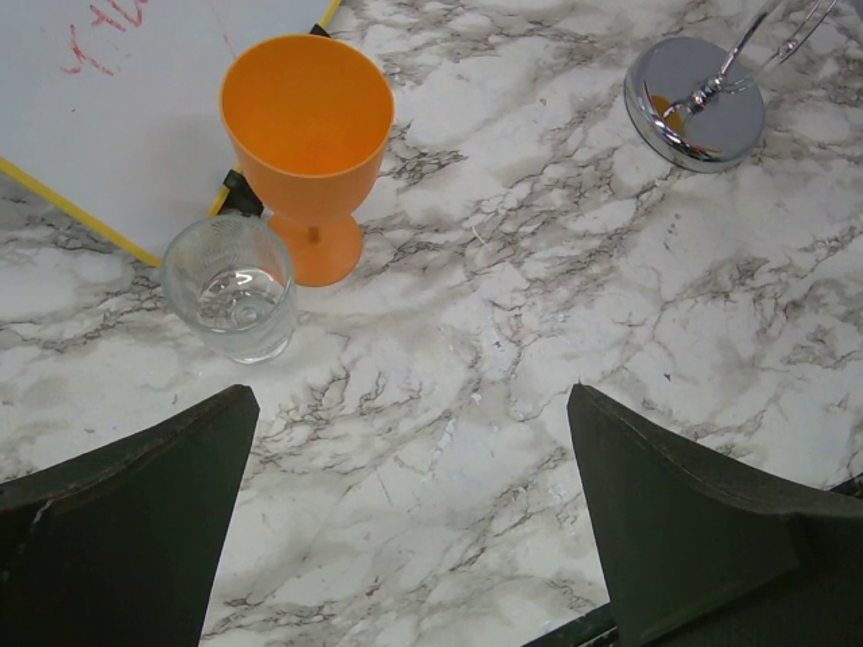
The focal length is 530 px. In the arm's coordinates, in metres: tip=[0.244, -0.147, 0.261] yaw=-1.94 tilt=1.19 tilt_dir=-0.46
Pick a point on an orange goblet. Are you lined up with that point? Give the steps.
Orange goblet: at (308, 150)
Going straight down, the gripper lands at: (356, 457)
Error right in the image ~ -0.043 m
Error up in the image ~ 0.181 m
Image right, in the arm's axes = (cos(yaw), sin(yaw)) = (cos(-1.94), sin(-1.94)) = (-0.361, -0.933)
Image up, in the arm's axes = (-sin(yaw), cos(yaw)) = (0.933, -0.361)
Move = error right * image right + error up * image up = -0.043 * (-0.361, -0.933) + 0.181 * (0.933, -0.361) = (0.184, -0.025) m
Target = tip + move = (0.244, -0.147) + (0.184, -0.025) = (0.428, -0.172) m
Length of the move = sqrt(0.184**2 + (-0.025)**2) = 0.186 m
Lined up (within 0.02 m)? 0.186 >= 0.02, so no
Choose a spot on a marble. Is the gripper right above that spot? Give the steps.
Marble: at (411, 527)
Going straight down, the gripper lands at: (356, 457)
Error right in the image ~ 0.041 m
Error up in the image ~ -0.048 m
Image right, in the arm's axes = (cos(yaw), sin(yaw)) = (cos(-1.94), sin(-1.94)) = (-0.361, -0.933)
Image up, in the arm's axes = (-sin(yaw), cos(yaw)) = (0.933, -0.361)
Move = error right * image right + error up * image up = 0.041 * (-0.361, -0.933) + (-0.048) * (0.933, -0.361) = (-0.060, -0.021) m
Target = tip + move = (0.244, -0.147) + (-0.060, -0.021) = (0.184, -0.168) m
Length of the move = sqrt((-0.060)**2 + (-0.021)**2) = 0.064 m
Lined up (within 0.02 m)? 0.064 >= 0.02, so no
